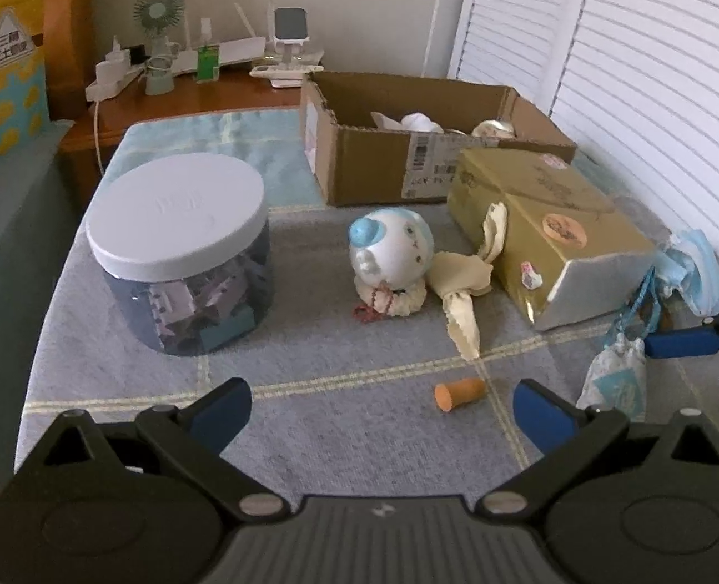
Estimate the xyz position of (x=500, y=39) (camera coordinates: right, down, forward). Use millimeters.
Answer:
(283, -520, 700)

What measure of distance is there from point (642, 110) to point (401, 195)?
1.150 feet

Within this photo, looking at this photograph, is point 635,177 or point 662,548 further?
point 635,177

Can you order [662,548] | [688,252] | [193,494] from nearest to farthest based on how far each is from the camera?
[662,548] < [193,494] < [688,252]

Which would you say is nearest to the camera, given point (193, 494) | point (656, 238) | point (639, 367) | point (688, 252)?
point (193, 494)

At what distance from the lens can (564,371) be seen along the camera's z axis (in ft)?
0.720

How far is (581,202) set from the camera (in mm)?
245

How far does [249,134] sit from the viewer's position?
0.396 meters

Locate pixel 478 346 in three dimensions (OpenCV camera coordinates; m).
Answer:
(0.068, 0.032, 0.230)

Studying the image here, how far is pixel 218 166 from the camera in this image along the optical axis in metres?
0.215

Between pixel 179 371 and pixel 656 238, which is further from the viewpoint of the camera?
pixel 656 238

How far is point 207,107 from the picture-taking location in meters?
0.593

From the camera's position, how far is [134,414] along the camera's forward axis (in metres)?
0.181

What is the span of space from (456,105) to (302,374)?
0.336 meters

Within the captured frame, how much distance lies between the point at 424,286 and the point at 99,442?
0.203 m

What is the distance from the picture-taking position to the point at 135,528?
0.050 m

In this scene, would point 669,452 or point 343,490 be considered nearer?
point 669,452

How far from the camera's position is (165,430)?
0.083 m

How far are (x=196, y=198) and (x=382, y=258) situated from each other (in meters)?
0.099

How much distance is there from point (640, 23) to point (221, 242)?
1.764ft

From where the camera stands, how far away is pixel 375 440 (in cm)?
18.6

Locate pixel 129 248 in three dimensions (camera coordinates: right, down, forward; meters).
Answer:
(-0.103, -0.019, 0.165)

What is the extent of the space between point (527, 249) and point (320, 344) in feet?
0.434
